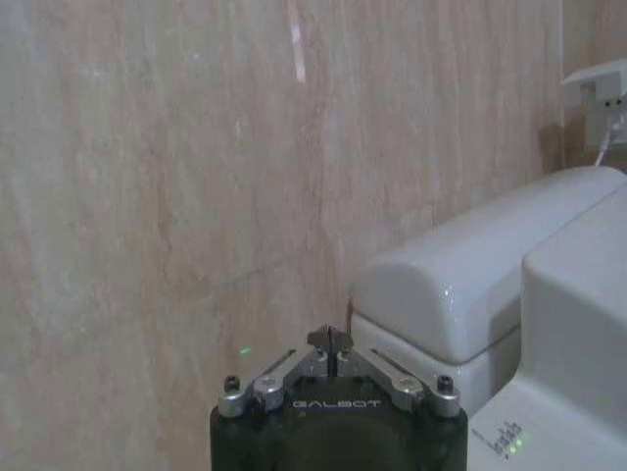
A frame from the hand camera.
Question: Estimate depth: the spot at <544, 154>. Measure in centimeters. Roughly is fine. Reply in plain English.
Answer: From the lens, the spot at <544, 154> is about 68 centimeters away.

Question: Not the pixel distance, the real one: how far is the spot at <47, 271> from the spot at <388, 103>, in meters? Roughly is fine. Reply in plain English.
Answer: Straight-line distance, the spot at <47, 271> to the spot at <388, 103>: 0.40 meters.

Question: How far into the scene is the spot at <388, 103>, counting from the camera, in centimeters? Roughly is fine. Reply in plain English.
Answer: From the viewpoint of this photo, the spot at <388, 103> is 43 centimeters away.

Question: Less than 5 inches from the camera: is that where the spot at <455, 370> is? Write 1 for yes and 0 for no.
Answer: 0

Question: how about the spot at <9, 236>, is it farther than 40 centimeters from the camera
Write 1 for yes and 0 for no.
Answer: 0

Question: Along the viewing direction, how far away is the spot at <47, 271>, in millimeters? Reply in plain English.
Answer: Seen from the camera, the spot at <47, 271> lies at a depth of 254 millimeters.

